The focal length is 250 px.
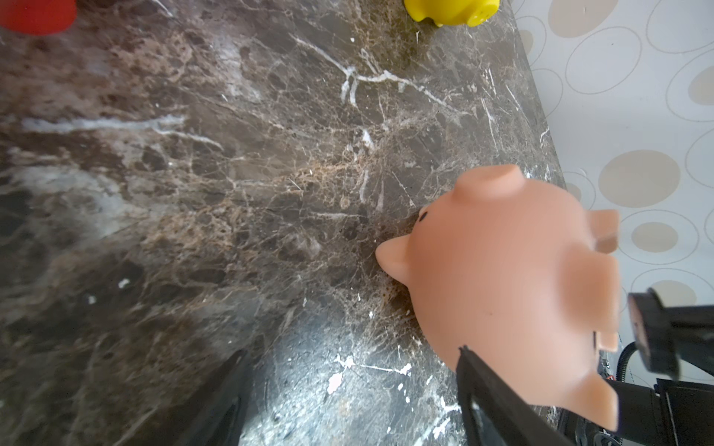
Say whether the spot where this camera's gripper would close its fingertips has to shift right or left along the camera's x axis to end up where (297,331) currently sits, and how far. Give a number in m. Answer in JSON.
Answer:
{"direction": "left", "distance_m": 0.029}

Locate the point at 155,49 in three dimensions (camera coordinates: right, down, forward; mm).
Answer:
(-89, -73, 112)

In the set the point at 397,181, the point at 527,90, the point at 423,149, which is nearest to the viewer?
the point at 397,181

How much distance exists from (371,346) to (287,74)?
164 millimetres

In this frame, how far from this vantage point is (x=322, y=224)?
149 millimetres

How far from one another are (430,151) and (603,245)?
14.8cm

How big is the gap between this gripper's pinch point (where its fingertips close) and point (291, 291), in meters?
0.050

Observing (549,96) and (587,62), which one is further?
(549,96)

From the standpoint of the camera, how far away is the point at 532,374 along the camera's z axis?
108 mm

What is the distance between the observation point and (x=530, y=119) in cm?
44.4

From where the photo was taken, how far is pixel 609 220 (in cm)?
11.4

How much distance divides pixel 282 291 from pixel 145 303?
0.054 metres

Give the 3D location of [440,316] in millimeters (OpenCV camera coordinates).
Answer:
(44, 44, 126)

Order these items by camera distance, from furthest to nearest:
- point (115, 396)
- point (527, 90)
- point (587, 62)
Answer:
point (587, 62) → point (527, 90) → point (115, 396)

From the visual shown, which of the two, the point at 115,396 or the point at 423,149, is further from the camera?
the point at 423,149

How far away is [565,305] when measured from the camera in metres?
0.099

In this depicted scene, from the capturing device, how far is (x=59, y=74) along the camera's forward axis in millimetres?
92

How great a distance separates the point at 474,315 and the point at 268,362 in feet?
0.320

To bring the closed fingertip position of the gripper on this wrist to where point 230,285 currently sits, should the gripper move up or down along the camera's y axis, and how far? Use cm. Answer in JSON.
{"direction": "up", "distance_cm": 2.4}

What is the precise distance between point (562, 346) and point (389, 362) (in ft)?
0.305

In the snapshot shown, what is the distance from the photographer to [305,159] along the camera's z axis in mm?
149

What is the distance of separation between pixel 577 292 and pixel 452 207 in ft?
0.195

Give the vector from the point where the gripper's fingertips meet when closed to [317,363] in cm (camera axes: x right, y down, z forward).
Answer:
(-1.9, 1.9, 3.6)

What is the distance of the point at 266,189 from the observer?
0.432 feet

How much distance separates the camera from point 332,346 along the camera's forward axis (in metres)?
0.138

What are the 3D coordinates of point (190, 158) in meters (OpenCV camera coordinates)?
(-0.074, -0.027, 0.113)

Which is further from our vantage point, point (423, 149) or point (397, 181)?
point (423, 149)
